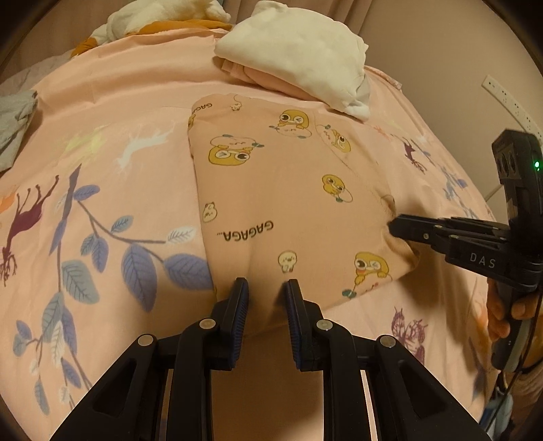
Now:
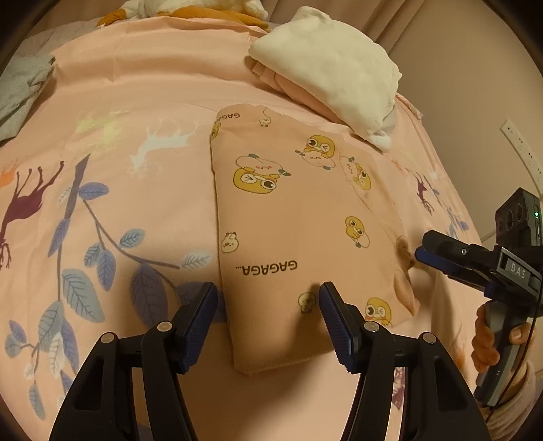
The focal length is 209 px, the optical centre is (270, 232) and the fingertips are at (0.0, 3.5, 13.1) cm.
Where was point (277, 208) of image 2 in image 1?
[251, 174]
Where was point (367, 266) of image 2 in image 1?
[351, 220]
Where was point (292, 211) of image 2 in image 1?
[267, 174]
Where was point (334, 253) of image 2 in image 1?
[313, 208]
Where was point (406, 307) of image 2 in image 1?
[404, 260]
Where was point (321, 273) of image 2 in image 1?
[300, 231]
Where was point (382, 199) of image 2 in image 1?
[364, 160]
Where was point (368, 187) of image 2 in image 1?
[348, 150]
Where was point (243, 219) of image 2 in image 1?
[220, 190]
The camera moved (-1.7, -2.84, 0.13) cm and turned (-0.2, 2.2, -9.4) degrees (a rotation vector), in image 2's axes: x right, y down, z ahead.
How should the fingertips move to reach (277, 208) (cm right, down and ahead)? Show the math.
In image 1: (251, 174)
Lens distortion: small
Corrected for the turn = (251, 174) rotated by (0.2, -2.2, 9.4) degrees = (253, 170)
Shift in y = 170 - 208 = -38 px
Pixels from centre = 170 - 232 = -62 px
Depth = (focal length * move down - pixels from centre * move ahead) / shift = (209 * (-2.84) - (-62) * 0.13) / (-38) = (-593.56 - (-8.06)) / (-38) = -585.5 / (-38) = 15.4 cm
Right of the camera = (x - centre x) * depth / focal length = (277 - 270) * 15.4 / 209 = 0.5 cm
Down from the camera = (y - centre y) * depth / focal length = (208 - 232) * 15.4 / 209 = -1.8 cm
Offset = (right, down, depth) - fingertips = (0.5, -1.8, 15.4) - (0.0, 3.5, 13.1) = (0.5, -5.3, 2.3) cm
Would closing now pinch that exact spot? no
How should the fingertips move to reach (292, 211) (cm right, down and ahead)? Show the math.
In image 1: (267, 174)
Lens distortion: small
Corrected for the turn = (267, 174) rotated by (0.2, -2.2, 9.4) degrees = (269, 173)
Shift in y = 173 - 211 = -38 px
Pixels from centre = 173 - 232 = -59 px
Depth = (focal length * move down - pixels from centre * move ahead) / shift = (209 * (-2.84) - (-59) * 0.13) / (-38) = (-593.56 - (-7.67)) / (-38) = -585.89 / (-38) = 15.4 cm
Right of the camera = (x - centre x) * depth / focal length = (292 - 270) * 15.4 / 209 = 1.6 cm
Down from the camera = (y - centre y) * depth / focal length = (211 - 232) * 15.4 / 209 = -1.5 cm
Offset = (right, down, depth) - fingertips = (1.6, -1.5, 15.4) - (0.0, 3.5, 13.1) = (1.6, -5.0, 2.3) cm
Would closing now pinch that exact spot? no
